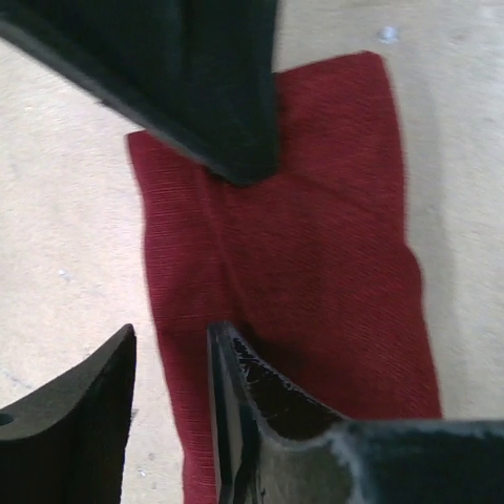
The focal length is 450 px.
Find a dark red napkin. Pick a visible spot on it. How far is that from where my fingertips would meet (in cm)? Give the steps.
Where the fingertips would meet: at (178, 333), depth ≈ 14.8 cm
Dark red napkin: at (279, 256), depth ≈ 14.0 cm
Ahead = object depth - fingertip depth = 14.0 - 14.8 = -0.8 cm
Right of the fingertips ≈ 3.2 cm
Down from the fingertips ≈ -2.5 cm
Distance = sqrt(ahead^2 + right^2 + down^2) = sqrt((-0.8)^2 + 3.2^2 + (-2.5)^2) = 4.1 cm
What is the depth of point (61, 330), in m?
0.200
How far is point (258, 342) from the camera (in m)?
0.149
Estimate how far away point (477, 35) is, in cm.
13.2
